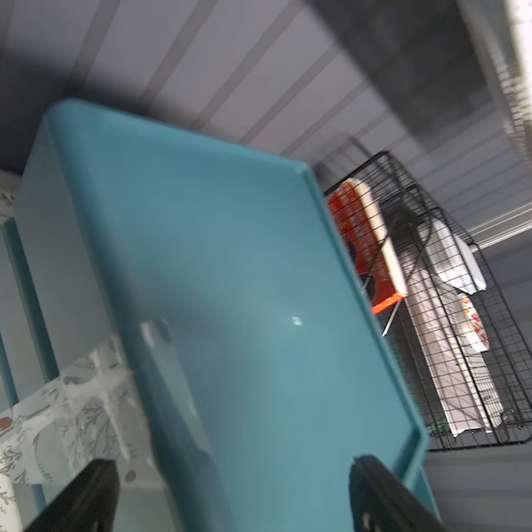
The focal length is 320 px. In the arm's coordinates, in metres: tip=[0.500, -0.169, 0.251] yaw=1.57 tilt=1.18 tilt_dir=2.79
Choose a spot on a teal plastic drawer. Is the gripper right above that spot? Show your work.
Teal plastic drawer: pixel (218, 301)
Where the gripper would land: (211, 474)
Offset right in the image ≈ 0.001 m
Offset up in the image ≈ 0.059 m
Image right, in the arm's axes = (cos(yaw), sin(yaw)) = (cos(1.57), sin(1.57)) = (0.001, 1.000)
Image up, in the arm's axes = (-sin(yaw), cos(yaw)) = (-1.000, 0.001)
Move = offset right × image right + offset up × image up = 0.001 × (0.001, 1.000) + 0.059 × (-1.000, 0.001) = (-0.059, 0.001) m
Target = tip + move = (0.500, -0.169) + (-0.059, 0.001) = (0.441, -0.168) m
Length of the move = √((-0.059)² + 0.001²) = 0.059 m
Lined up (within 0.02 m)? 0.059 ≥ 0.02, so no
